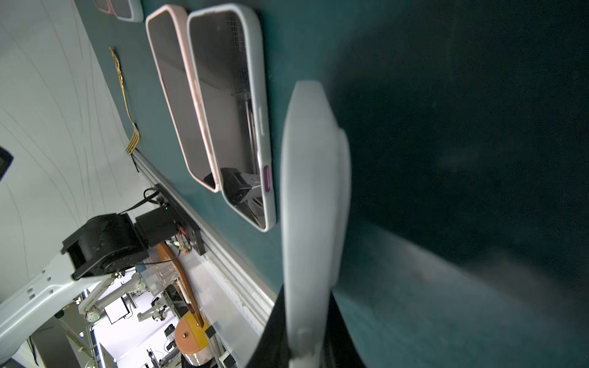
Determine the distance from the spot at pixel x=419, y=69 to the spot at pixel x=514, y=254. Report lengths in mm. about 71 mm
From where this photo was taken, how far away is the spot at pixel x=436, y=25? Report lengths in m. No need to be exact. about 0.07 m
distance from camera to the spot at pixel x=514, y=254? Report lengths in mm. about 74 mm
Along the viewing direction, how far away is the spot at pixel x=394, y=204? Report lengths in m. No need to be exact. about 0.10 m
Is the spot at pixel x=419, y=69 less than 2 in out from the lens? no
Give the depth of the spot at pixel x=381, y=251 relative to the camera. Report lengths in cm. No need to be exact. about 11 cm
